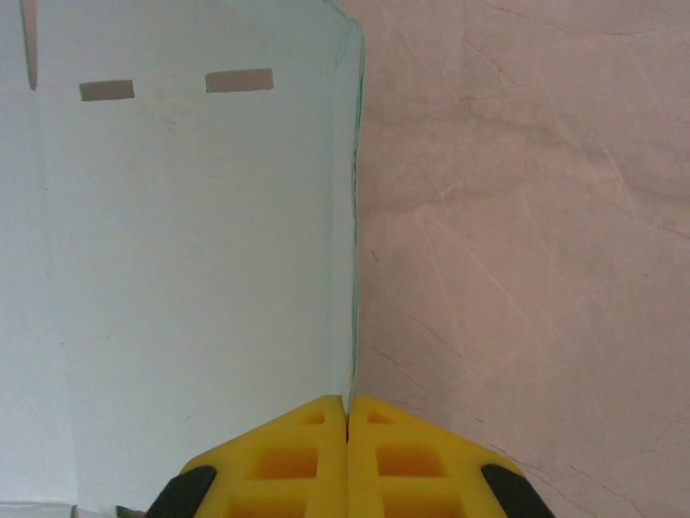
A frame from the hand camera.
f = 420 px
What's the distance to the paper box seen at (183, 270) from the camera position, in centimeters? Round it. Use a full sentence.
From the lens, the paper box seen at (183, 270) is about 15 cm away.
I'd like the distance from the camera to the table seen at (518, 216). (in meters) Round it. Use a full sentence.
Relative to the camera, the table seen at (518, 216) sits at a depth of 0.15 m.
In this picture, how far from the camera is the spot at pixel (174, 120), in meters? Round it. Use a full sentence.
Along the camera's viewing axis, the spot at pixel (174, 120) is 0.15 m out.
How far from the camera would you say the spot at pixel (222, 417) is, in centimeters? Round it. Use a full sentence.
The distance between the lens and the spot at pixel (222, 417) is 15 cm.
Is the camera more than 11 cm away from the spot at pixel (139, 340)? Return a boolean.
true
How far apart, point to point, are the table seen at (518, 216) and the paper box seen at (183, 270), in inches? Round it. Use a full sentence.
The Euclidean distance from the table seen at (518, 216) to the paper box seen at (183, 270) measures 5 in.
